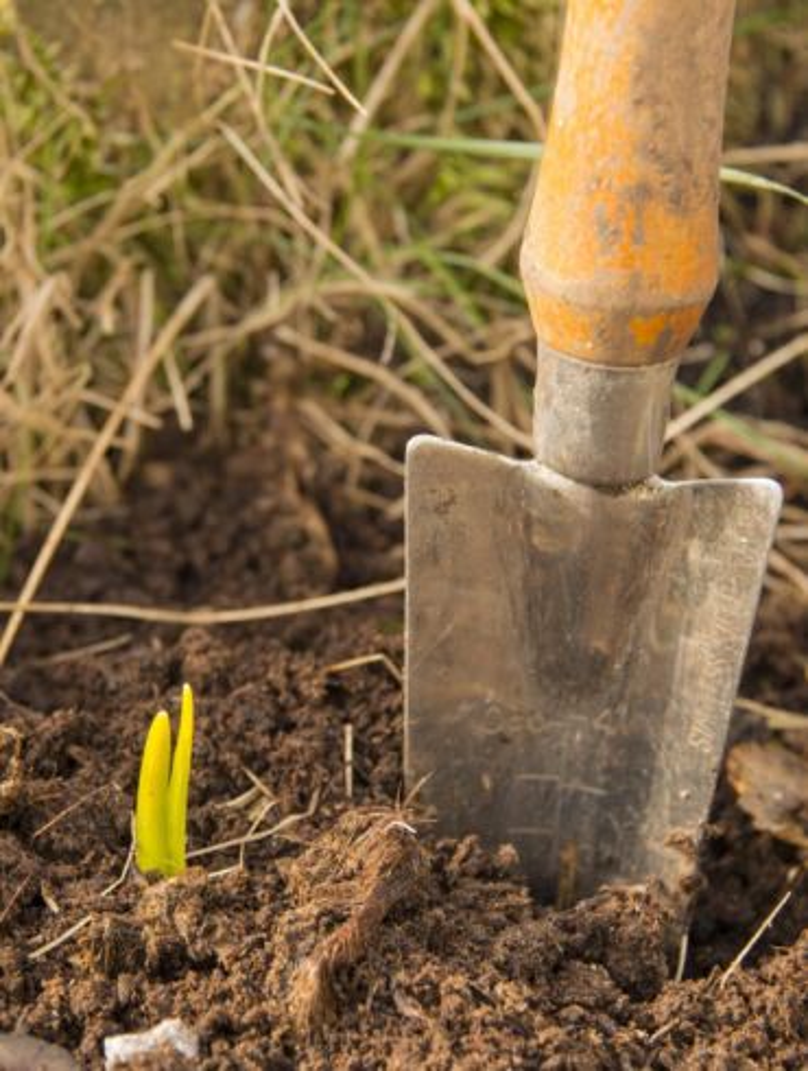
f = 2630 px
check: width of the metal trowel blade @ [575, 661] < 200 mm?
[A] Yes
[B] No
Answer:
A
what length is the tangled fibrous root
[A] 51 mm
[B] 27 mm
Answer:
A
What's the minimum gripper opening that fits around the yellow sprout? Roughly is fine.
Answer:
10 mm
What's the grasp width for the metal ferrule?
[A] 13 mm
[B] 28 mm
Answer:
B
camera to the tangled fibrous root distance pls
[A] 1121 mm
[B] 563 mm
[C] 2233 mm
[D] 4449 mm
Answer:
B
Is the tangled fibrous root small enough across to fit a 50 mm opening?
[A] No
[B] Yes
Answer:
B
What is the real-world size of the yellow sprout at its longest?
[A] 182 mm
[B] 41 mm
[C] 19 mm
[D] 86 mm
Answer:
B
